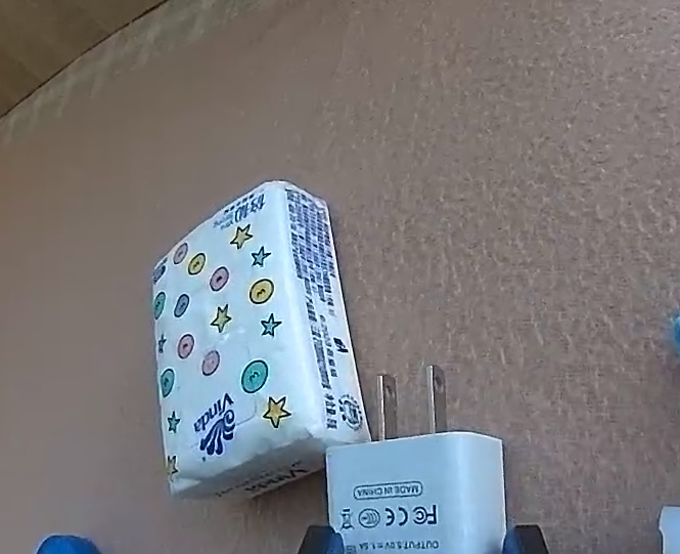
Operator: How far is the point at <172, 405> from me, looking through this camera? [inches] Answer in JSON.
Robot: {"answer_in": 6.3}
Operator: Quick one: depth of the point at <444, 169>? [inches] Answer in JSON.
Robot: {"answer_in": 6.5}
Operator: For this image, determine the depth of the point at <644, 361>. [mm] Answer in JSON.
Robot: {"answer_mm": 118}
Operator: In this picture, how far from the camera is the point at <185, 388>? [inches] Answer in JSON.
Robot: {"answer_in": 6.2}
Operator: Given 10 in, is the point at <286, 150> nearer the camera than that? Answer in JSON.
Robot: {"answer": true}
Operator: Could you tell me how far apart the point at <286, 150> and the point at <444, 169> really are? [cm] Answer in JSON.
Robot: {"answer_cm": 6.4}
